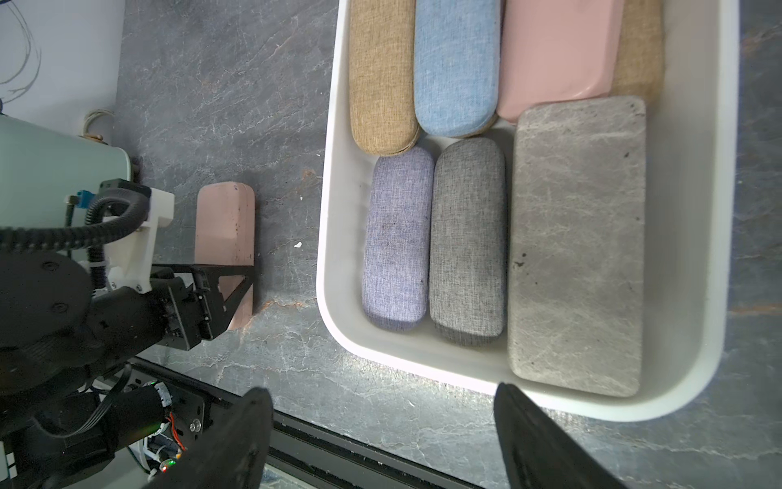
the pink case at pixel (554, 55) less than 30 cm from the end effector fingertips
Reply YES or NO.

YES

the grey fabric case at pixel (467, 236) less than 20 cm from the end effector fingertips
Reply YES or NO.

YES

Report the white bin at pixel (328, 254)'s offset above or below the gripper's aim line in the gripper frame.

down 2.5 cm

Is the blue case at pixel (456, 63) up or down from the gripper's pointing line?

up

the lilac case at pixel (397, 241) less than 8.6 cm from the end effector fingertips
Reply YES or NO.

NO

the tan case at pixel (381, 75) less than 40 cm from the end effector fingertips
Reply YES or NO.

YES

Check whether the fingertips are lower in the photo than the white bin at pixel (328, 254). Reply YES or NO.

YES

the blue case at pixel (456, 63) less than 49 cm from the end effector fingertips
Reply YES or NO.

YES

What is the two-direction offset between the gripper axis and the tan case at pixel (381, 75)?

left 0.4 cm / up 10.3 cm

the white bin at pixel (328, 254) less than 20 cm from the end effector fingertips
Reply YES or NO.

YES

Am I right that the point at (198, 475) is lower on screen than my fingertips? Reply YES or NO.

YES

